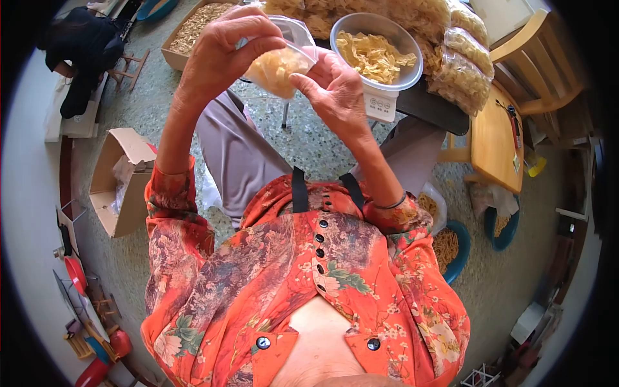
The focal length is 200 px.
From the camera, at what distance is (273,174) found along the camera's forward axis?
456 mm

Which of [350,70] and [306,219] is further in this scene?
[306,219]

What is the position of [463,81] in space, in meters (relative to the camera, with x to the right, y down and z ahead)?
(0.331, -0.228, 0.270)

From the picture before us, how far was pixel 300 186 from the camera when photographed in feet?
1.517

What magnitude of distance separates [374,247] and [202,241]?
0.277 meters

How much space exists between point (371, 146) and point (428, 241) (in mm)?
191

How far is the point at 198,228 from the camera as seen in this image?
0.283m

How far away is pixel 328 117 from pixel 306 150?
656mm

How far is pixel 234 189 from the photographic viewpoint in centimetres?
40.5

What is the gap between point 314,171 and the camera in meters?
0.883

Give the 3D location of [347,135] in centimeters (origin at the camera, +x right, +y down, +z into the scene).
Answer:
(4.9, -6.4, 22.8)

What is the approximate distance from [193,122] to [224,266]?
0.189 m

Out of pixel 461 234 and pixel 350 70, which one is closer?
pixel 350 70

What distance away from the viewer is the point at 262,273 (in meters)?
0.222

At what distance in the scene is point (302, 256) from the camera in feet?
0.747

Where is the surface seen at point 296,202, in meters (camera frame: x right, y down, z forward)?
(-0.021, 0.027, 0.397)

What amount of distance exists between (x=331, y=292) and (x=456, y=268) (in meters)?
1.152

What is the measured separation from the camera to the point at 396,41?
1.120ft

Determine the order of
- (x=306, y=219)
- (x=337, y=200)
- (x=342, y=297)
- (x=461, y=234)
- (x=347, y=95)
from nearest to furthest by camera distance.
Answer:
(x=342, y=297) < (x=347, y=95) < (x=306, y=219) < (x=337, y=200) < (x=461, y=234)

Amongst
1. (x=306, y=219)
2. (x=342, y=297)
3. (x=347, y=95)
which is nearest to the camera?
(x=342, y=297)

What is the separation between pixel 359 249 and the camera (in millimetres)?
270

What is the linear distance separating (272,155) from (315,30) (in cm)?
31.3
